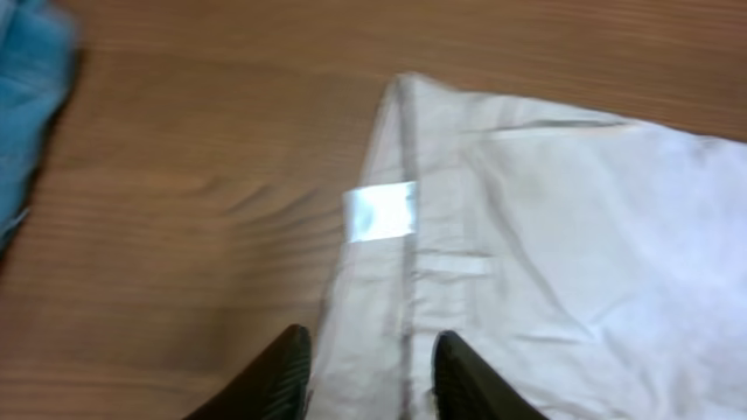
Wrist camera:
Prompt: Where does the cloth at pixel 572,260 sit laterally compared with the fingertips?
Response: About 14.6 cm to the right, I think.

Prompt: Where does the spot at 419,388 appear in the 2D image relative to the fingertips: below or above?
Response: The spot at 419,388 appears below the fingertips in the 2D image.

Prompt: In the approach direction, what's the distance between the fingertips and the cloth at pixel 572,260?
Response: 16.2 cm.

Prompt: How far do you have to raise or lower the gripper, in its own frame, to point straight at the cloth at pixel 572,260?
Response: It's 8.2 cm down.

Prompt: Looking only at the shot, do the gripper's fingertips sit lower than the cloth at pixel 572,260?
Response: Yes.

